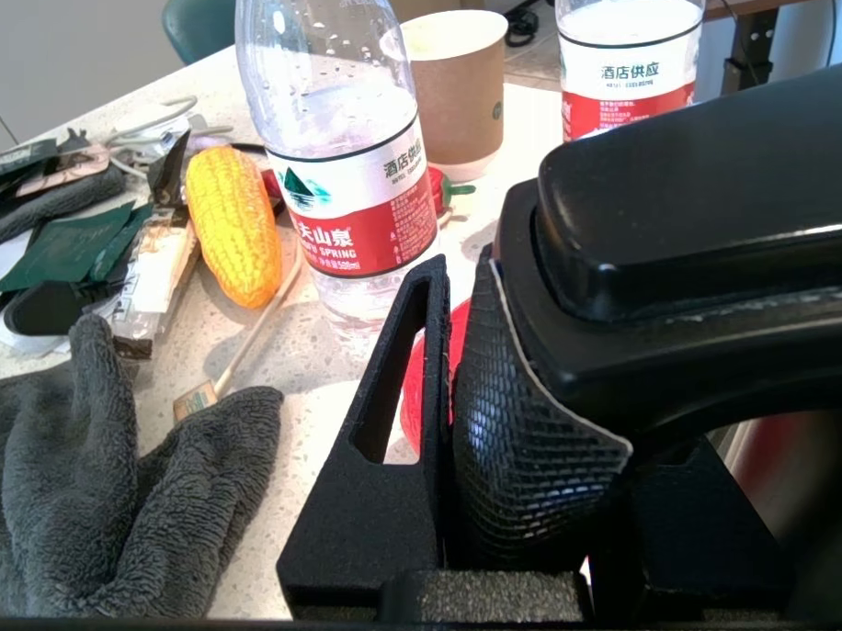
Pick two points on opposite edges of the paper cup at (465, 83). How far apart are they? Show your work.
True size ≈ 10.6 cm
Opposite edges: (451, 11), (483, 168)
Size in the image = √((483 - 451)² + (168 - 11)²) = 160 px
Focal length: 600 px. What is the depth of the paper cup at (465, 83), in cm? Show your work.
Depth = focal length × true size / size in the image = 600 × 10.6 / 160 = 39.8 cm
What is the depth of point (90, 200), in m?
0.477
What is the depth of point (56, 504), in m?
0.216
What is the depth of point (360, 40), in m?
0.214
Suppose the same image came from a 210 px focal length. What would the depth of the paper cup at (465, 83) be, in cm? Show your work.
Depth = focal length × true size / size in the image = 210 × 10.6 / 160 = 13.9 cm
